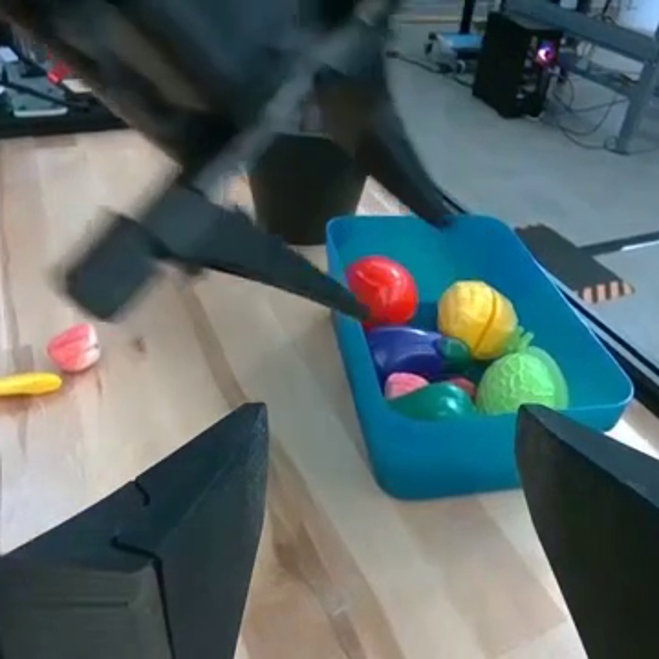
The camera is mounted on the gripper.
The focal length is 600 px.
To grab the bright green rounded toy at (524, 381), do I steer left or right? right
To grab the teal-blue rectangular plastic tub at (438, 458), do I steer left or right? right
I need the approach-axis distance from the fingertips to the teal-blue rectangular plastic tub at (438, 458). Report lengths in meters. Digits only. 0.143
